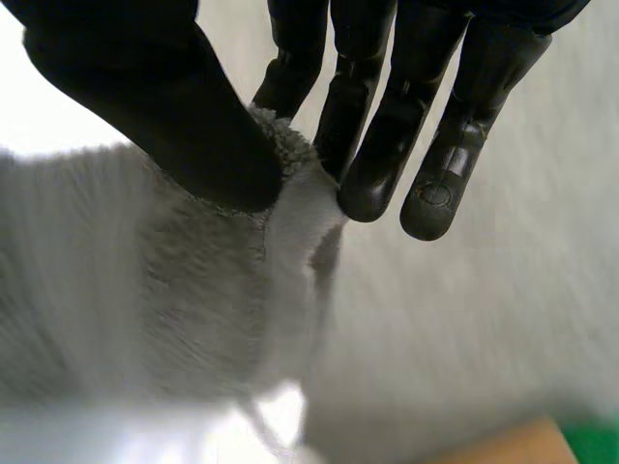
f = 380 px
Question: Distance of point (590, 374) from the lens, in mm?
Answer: Roughly 675 mm from the viewpoint.

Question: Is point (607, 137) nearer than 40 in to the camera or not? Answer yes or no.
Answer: yes

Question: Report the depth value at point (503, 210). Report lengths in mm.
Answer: 619 mm or so.

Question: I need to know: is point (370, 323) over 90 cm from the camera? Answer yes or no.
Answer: no

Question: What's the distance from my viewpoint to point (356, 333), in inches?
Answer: Approximately 27.5 in.

